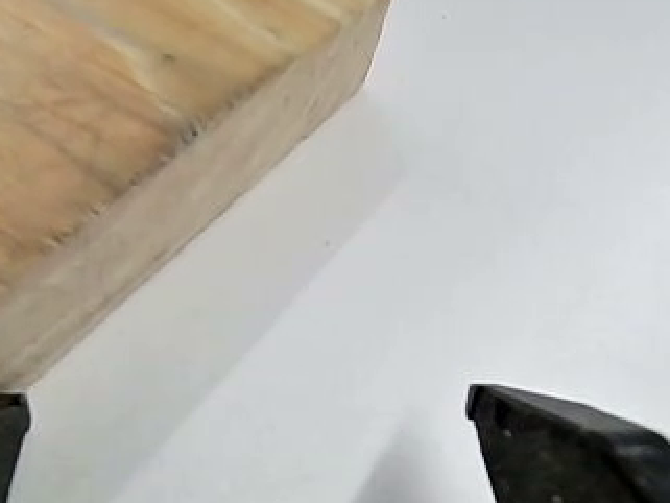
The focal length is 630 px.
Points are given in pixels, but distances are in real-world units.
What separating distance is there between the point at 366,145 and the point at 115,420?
0.312 ft

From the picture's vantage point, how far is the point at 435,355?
5.15 inches

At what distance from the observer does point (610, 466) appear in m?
0.068

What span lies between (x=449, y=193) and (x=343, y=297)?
0.045 meters

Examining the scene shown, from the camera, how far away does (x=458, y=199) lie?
16.2cm

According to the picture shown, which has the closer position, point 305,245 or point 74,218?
point 74,218

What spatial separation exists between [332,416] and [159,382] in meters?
0.033

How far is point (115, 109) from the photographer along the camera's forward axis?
11.3cm

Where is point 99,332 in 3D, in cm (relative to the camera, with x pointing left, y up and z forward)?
(4.5, -1.5, 11.6)

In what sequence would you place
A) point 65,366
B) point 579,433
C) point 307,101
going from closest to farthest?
point 579,433
point 65,366
point 307,101

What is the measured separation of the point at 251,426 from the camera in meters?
0.112

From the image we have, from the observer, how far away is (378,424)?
0.387 ft

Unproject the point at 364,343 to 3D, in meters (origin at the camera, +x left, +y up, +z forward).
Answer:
(-0.006, -0.019, 0.129)

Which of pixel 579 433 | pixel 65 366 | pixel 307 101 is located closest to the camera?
pixel 579 433

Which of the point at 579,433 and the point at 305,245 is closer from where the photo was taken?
the point at 579,433

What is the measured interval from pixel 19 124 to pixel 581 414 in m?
0.096

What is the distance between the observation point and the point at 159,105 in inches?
4.62

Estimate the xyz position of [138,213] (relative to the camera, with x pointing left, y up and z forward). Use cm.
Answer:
(3.4, 0.6, 10.9)

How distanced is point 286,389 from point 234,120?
53 millimetres

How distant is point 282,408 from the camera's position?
116 millimetres

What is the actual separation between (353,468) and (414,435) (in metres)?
0.014

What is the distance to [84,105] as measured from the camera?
11.2 cm

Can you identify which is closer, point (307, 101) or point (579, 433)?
point (579, 433)
